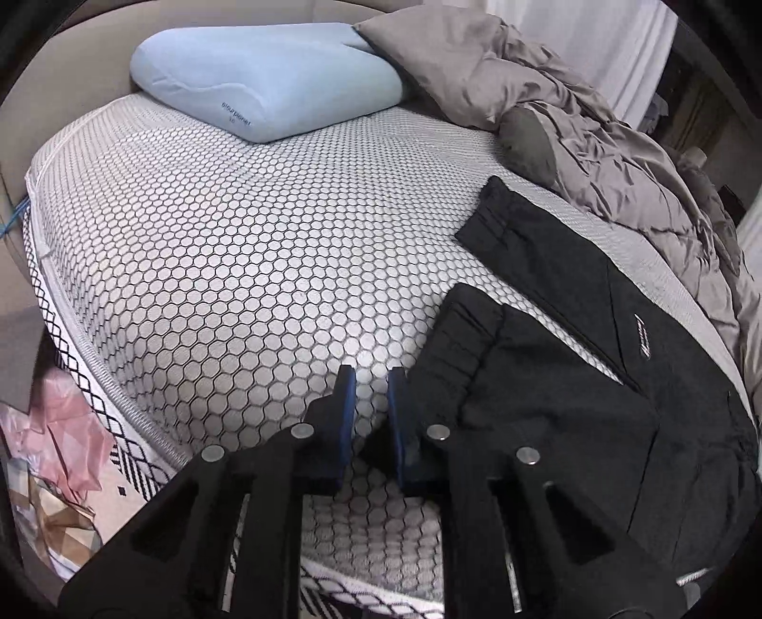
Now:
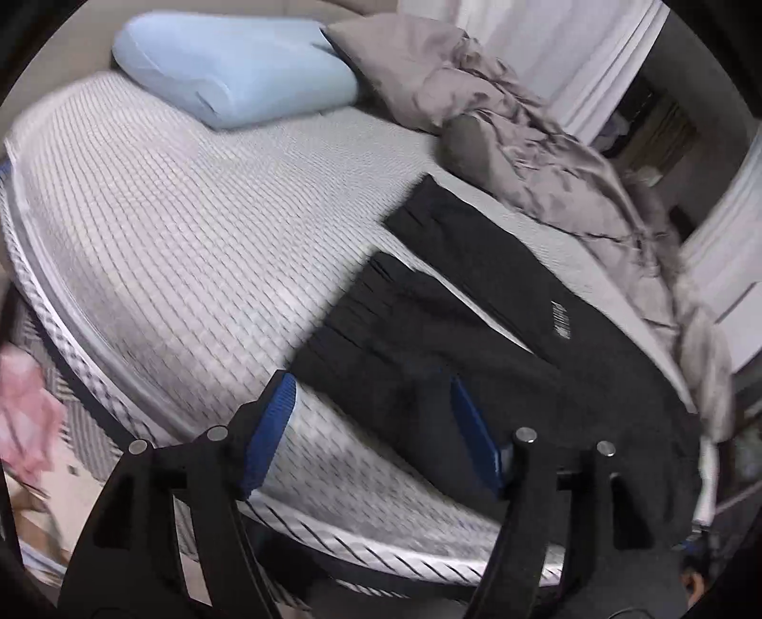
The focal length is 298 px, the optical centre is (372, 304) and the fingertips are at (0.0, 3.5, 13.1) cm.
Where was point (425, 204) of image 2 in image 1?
[498, 213]
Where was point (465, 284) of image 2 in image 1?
[547, 303]
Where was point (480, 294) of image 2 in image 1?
[563, 314]
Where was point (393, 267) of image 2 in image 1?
[481, 308]
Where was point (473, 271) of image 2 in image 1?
[554, 287]
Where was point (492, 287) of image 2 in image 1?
[574, 304]
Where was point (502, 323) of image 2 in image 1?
[588, 347]
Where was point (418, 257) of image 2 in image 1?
[496, 276]
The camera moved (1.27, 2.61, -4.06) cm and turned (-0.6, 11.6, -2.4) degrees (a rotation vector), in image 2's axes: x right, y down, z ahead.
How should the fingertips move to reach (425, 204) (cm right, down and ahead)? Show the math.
Match in image 1: (498, 213)
Lens distortion: too large to triangulate
Depth by eye ≈ 34.0 cm
Right of the camera ≈ 6.3 cm
Down from the camera ≈ -12.0 cm
Offset = (right, down, depth) - fingertips = (6.3, -12.0, 34.0) - (0.0, 3.5, 13.1) = (6.3, -15.5, 20.9) cm
Between the fingers? no
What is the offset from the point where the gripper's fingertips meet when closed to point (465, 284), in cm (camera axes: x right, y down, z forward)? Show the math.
Match in image 1: (547, 303)
Lens distortion: too large to triangulate
Depth by eye ≈ 28.6 cm
Right of the camera ≈ 9.2 cm
Down from the camera ≈ -2.1 cm
Offset = (right, down, depth) - fingertips = (9.2, -2.1, 28.6) - (0.0, 3.5, 13.1) = (9.2, -5.6, 15.5) cm
Between the fingers? no
